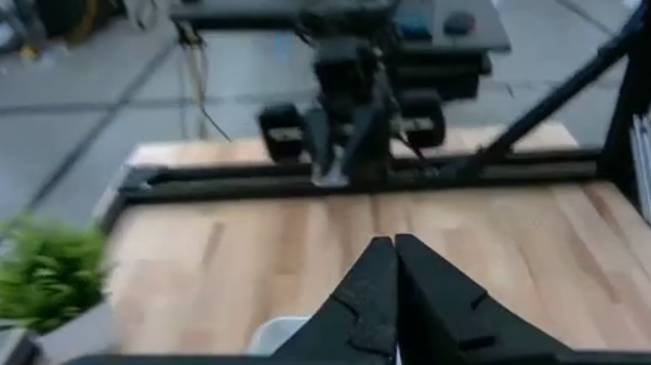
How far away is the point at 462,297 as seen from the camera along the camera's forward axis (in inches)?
2.88

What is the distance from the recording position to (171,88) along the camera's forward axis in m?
3.002

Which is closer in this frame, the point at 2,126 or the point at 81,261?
the point at 81,261

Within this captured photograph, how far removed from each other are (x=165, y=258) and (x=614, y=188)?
24.85 inches

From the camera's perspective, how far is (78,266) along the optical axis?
43.1cm

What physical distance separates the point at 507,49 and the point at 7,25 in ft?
13.584

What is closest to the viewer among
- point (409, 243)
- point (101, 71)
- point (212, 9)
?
point (409, 243)

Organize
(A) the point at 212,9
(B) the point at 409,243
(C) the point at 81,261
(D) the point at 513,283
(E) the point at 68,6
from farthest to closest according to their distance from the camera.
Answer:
1. (E) the point at 68,6
2. (A) the point at 212,9
3. (D) the point at 513,283
4. (C) the point at 81,261
5. (B) the point at 409,243

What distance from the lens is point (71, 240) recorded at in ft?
1.429

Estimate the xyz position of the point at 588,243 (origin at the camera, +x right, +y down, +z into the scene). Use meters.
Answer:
(0.332, 0.077, 0.574)

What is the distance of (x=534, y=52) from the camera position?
2.909m

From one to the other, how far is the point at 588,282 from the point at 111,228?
0.616m

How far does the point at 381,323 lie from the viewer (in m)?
0.067

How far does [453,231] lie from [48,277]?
1.486ft

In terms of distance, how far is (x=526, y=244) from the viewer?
580 mm

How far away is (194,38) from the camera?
115.3cm

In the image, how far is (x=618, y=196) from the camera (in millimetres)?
640

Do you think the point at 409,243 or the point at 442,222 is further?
the point at 442,222

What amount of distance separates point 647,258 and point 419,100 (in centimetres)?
36.0

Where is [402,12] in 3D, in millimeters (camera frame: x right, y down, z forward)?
(193, -428, 1154)

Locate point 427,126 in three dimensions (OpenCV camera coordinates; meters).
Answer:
(0.102, -0.056, 0.460)

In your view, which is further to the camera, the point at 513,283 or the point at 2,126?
the point at 2,126

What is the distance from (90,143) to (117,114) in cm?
32.2
